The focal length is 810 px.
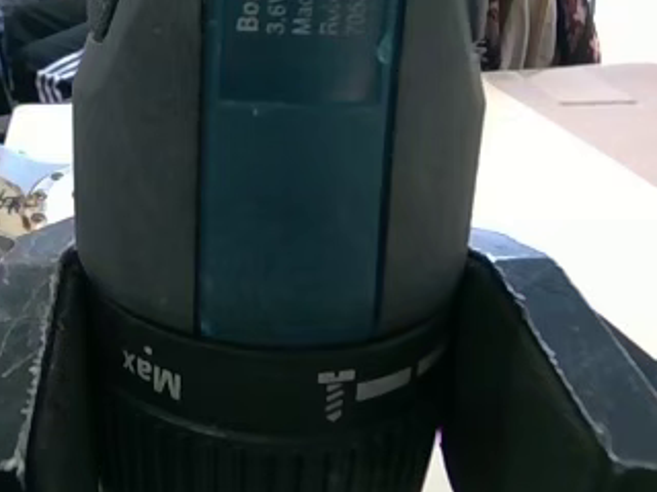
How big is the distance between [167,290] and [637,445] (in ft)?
0.123

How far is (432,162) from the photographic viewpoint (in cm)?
6.9

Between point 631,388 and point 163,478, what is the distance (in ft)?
0.138

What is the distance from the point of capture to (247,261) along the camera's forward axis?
0.220 ft

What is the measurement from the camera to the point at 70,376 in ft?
0.231

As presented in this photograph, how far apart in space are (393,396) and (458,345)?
1.0 cm

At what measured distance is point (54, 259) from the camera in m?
0.077

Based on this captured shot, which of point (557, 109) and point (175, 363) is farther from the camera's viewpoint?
point (557, 109)

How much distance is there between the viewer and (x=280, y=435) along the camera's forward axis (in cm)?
7.4

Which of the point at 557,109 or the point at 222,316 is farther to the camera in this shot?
the point at 557,109

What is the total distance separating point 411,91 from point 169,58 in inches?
0.76

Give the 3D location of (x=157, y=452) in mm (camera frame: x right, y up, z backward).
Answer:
(-16, -19, -77)

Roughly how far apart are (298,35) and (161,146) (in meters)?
0.014

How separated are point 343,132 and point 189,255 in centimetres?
1.6

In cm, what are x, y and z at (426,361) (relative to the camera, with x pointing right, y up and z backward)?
(0.9, -1.1, -7.9)

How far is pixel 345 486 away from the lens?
7.9 centimetres

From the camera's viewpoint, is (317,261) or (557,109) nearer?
(317,261)

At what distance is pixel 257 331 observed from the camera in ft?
0.229

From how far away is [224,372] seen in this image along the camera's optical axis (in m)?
0.071

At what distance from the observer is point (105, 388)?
7.9cm

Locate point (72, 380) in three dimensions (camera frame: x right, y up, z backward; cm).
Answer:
(-2.3, -1.2, -7.1)
